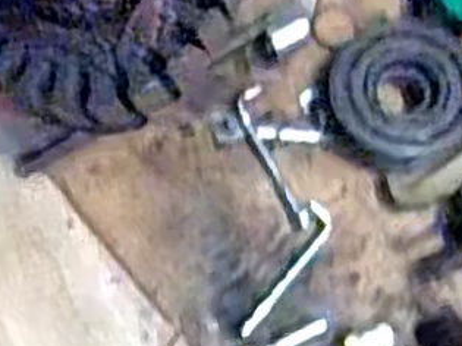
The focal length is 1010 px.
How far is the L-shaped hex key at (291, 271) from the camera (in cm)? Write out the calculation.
Endpoints: (321, 204), (245, 342)
Real size ≈ 11.8 cm
Size in the image = √((321 − 245)² + (342 − 204)²) = 158 px
Distance = focal length × real size / size in the image = 1010 × 11.8 / 158 = 75.4 cm
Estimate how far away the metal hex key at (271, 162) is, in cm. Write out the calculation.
Endpoints: (237, 96), (301, 231)
Real size ≈ 11.5 cm
Size in the image = √((301 − 237)² + (231 − 96)²) = 149 px
Distance = focal length × real size / size in the image = 1010 × 11.5 / 149 = 78.0 cm
